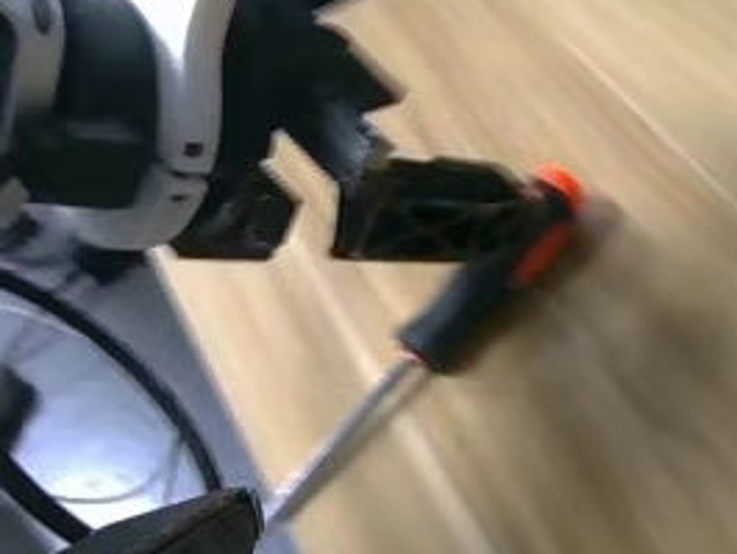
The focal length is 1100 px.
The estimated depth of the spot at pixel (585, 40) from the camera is 46.2 cm.
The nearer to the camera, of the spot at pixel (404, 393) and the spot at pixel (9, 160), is the spot at pixel (9, 160).
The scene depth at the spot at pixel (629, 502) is 32.1 cm.
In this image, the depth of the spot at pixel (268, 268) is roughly 43.8 cm.
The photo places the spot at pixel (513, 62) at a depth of 47.0 cm.
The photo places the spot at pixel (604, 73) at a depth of 44.5 cm.
